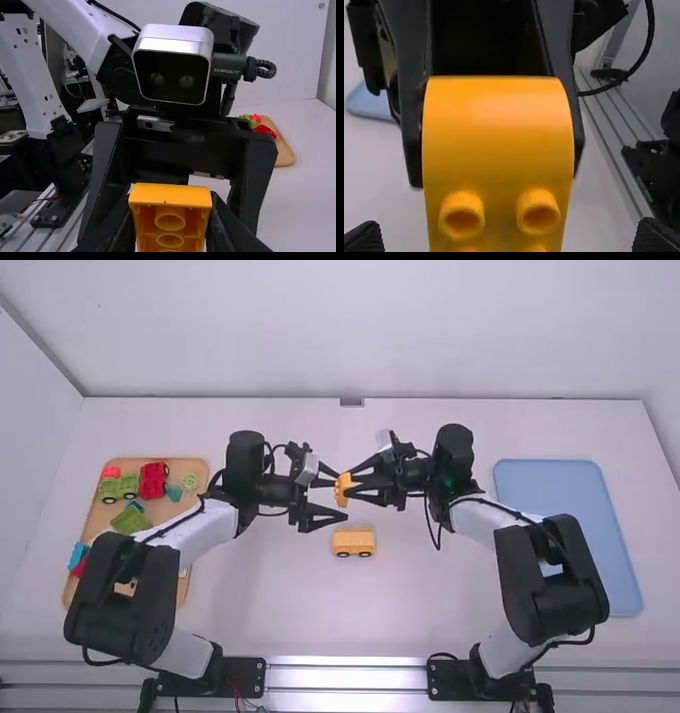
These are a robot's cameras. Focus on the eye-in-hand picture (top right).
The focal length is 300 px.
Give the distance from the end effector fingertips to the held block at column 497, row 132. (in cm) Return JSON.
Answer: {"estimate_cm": 4.6}
